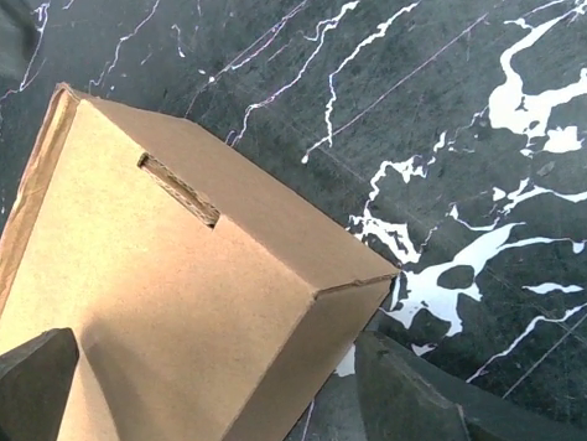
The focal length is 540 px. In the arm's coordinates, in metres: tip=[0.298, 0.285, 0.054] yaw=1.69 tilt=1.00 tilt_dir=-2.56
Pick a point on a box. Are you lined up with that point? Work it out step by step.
Box: pixel (213, 290)
Spot straight below the gripper: (210, 341)
Error right in the picture: about 0.015 m
Error up in the picture: about 0.015 m
Picture right, in the arm's axes = (cos(yaw), sin(yaw)) = (cos(1.69), sin(1.69)) = (-0.119, 0.993)
Picture up, in the arm's axes = (-sin(yaw), cos(yaw)) = (-0.993, -0.119)
Move = error right * picture right + error up * picture up = 0.015 * (-0.119, 0.993) + 0.015 * (-0.993, -0.119) = (-0.017, 0.013) m
Goal = tip + move = (0.298, 0.285) + (-0.017, 0.013) = (0.281, 0.298) m
Length of the move = sqrt((-0.017)^2 + 0.013^2) = 0.021 m
Lined up (within 0.02 m)? 0.021 >= 0.02, so no
